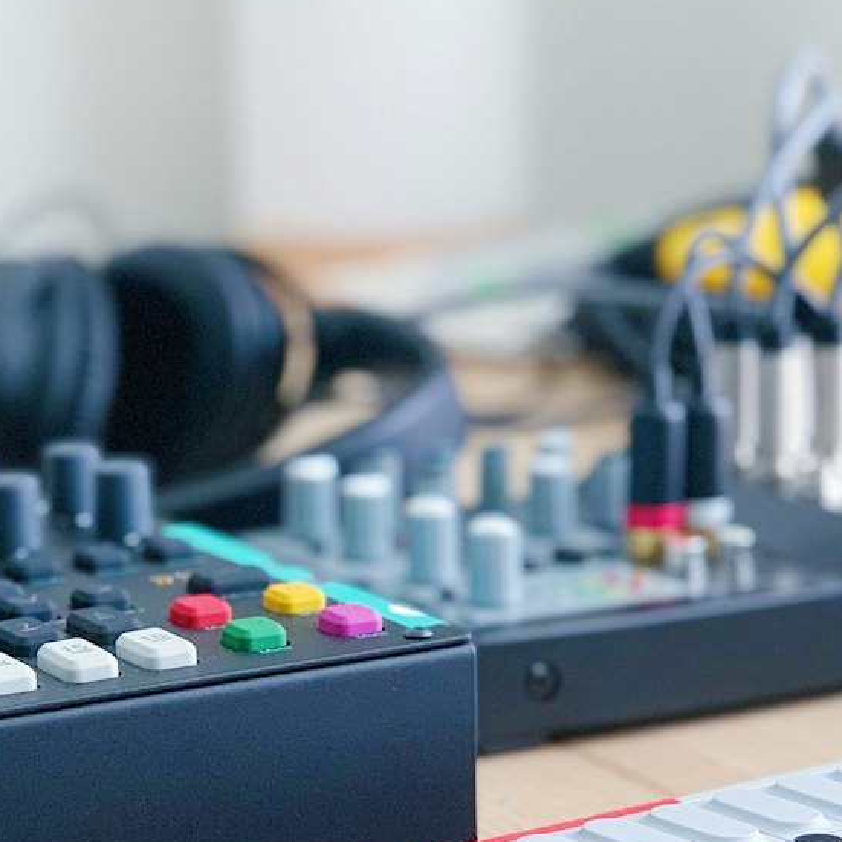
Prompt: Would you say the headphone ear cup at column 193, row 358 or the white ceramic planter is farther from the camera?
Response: the white ceramic planter

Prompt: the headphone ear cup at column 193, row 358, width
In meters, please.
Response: approximately 0.08 m

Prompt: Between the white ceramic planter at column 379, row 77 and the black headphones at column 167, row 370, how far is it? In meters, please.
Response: approximately 0.55 m

